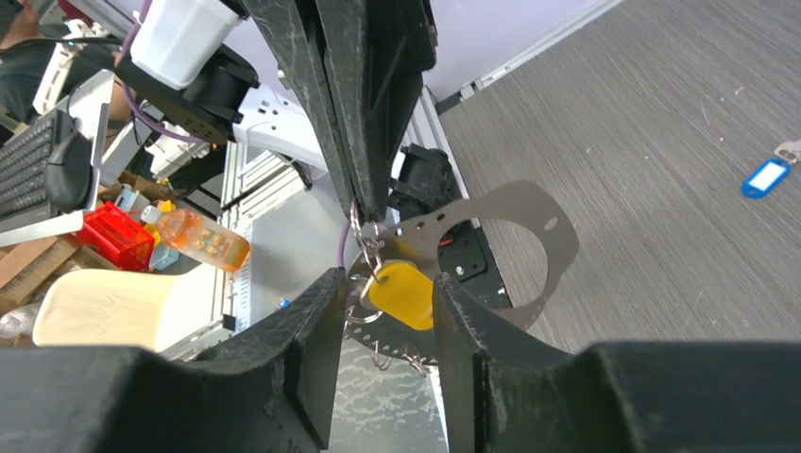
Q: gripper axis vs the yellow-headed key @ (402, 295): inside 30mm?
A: yep
